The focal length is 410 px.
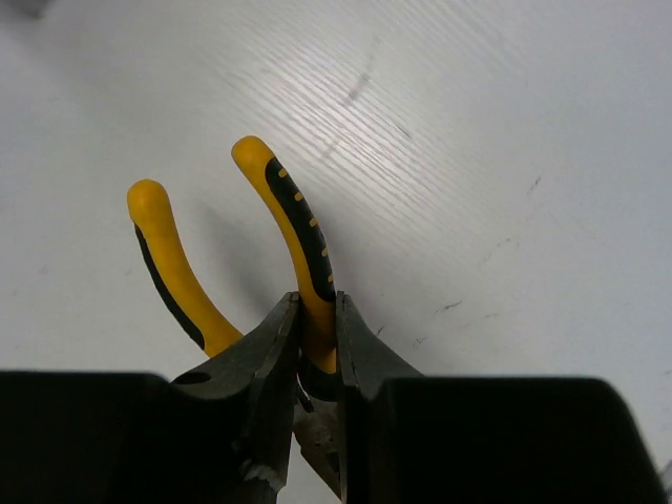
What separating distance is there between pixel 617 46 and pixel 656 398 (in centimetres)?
19.4

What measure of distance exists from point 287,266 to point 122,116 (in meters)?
0.116

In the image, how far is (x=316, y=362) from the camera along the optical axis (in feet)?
0.446

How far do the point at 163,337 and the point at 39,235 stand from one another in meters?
0.087

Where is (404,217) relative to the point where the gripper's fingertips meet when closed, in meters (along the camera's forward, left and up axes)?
(0.069, -0.043, 0.038)

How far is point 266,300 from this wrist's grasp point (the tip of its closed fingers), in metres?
0.084

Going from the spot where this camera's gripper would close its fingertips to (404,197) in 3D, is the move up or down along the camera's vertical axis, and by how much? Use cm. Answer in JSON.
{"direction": "up", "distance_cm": 4.8}

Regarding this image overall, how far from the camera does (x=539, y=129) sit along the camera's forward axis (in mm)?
211

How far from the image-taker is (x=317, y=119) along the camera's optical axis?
8.30 inches

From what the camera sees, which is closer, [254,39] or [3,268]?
[254,39]

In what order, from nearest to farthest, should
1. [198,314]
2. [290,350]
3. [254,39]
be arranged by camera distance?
[290,350]
[198,314]
[254,39]

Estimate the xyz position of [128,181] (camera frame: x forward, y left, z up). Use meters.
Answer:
(0.217, 0.110, 0.041)

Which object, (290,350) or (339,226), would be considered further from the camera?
(339,226)

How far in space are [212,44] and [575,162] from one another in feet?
0.644

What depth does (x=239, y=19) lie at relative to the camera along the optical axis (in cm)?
20.3

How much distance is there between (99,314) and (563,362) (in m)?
0.263

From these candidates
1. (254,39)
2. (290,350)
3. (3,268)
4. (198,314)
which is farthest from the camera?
(3,268)

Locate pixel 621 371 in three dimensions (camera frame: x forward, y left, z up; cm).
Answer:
(23.1, -16.2, -6.4)

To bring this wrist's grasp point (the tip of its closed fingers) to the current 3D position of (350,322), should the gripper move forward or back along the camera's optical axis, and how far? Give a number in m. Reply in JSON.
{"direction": "back", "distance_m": 0.039}

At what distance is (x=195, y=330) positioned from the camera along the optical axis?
0.135 metres

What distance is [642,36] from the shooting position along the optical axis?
20.3 cm

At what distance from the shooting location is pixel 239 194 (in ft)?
0.713

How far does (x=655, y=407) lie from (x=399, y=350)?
0.501ft

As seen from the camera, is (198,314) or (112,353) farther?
(112,353)

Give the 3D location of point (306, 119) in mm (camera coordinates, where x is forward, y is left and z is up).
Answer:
(211, 16, 71)

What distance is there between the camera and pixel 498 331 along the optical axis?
0.228 metres

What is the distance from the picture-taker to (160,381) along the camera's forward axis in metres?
0.038
